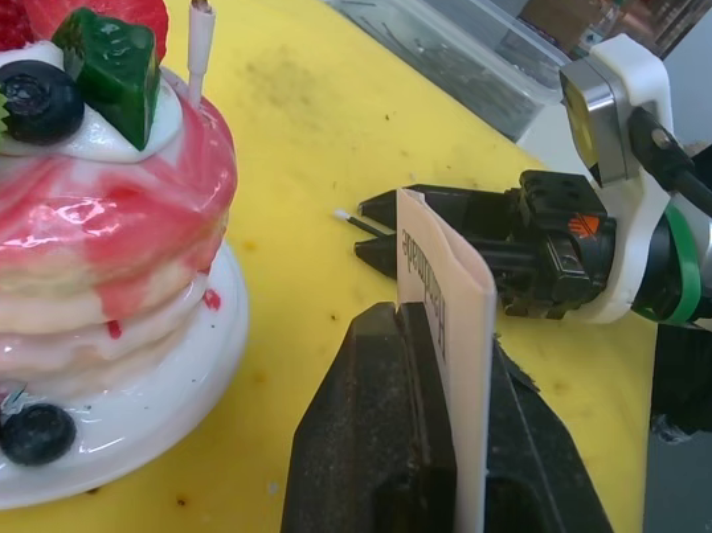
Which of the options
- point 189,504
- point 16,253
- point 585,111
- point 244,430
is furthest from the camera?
point 585,111

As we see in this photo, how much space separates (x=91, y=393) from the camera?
0.426 ft

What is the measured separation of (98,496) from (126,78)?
0.326 feet

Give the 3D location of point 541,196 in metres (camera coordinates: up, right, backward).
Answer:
(0.030, 0.079, -0.222)

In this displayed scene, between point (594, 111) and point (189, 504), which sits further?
point (594, 111)

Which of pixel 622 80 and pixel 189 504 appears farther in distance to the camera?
pixel 622 80

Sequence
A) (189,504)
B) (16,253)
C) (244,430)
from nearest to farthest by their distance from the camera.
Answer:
(16,253) → (189,504) → (244,430)

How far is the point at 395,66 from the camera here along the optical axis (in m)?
0.399

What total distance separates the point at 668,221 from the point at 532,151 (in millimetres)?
244

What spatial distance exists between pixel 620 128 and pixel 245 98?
0.183m

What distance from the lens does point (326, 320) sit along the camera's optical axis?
198mm

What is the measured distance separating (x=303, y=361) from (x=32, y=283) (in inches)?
3.84

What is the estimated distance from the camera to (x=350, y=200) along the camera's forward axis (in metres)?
0.256

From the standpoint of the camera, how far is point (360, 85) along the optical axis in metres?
0.348

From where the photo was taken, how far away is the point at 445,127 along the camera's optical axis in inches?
14.36

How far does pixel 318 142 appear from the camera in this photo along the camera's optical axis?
0.278 meters

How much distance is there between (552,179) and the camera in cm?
23.0

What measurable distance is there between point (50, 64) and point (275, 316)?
0.111 metres

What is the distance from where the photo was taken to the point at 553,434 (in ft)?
0.211

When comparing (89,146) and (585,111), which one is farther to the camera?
(585,111)

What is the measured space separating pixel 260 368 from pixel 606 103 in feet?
0.485

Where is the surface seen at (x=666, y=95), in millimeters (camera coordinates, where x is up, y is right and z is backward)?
(58, 105, -174)

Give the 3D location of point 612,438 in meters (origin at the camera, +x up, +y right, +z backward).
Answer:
(-0.075, 0.112, -0.224)
